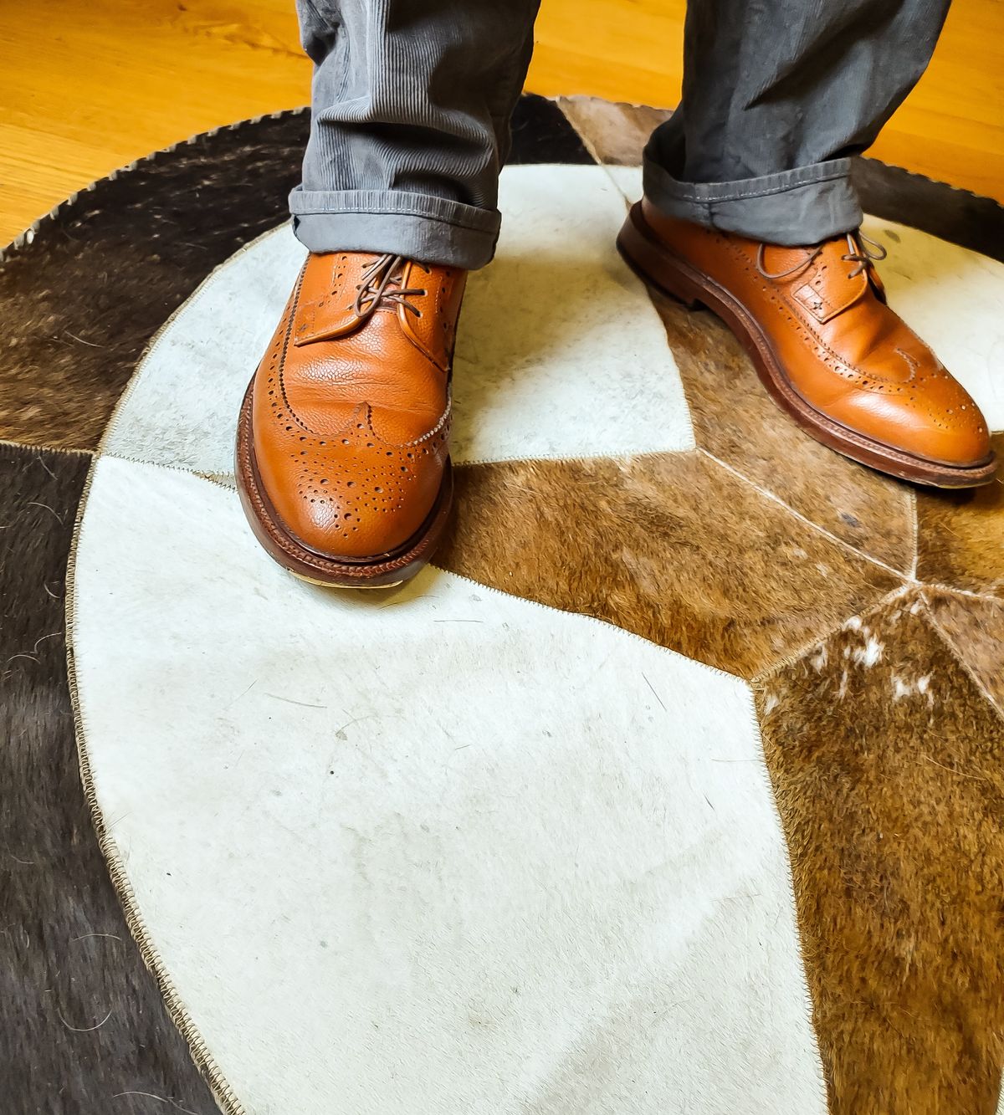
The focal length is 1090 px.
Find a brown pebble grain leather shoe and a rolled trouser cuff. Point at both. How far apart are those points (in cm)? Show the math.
Brown pebble grain leather shoe: at (822, 344), depth ≈ 62.3 cm
Rolled trouser cuff: at (765, 203), depth ≈ 61.5 cm
Offset across the image ≈ 8.5 cm
Depth offset = 62.3 − 61.5 = 0.8 cm
Total distance = √(offset across the image² + depth offset²) = √(8.5² + 0.8²) = 8.5 cm
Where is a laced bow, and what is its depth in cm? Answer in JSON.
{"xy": [852, 255], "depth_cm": 61.8}
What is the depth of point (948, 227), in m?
0.791
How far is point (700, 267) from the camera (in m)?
0.677
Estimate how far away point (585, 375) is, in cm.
65.4
